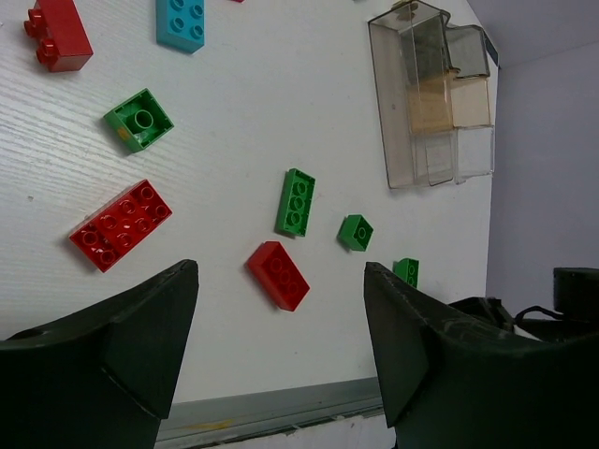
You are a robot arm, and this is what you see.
If you cut out the small green lego seen at 354,234 and the red lego seen at 124,224 and pasted them in a row keeping their left-to-right order, which would be leftmost, the small green lego seen at 354,234 or the red lego seen at 124,224?
The red lego

Starting above the small green lego seen at 354,234, does the gripper need to move left in the image to reach the red lego seen at 124,224?
Yes

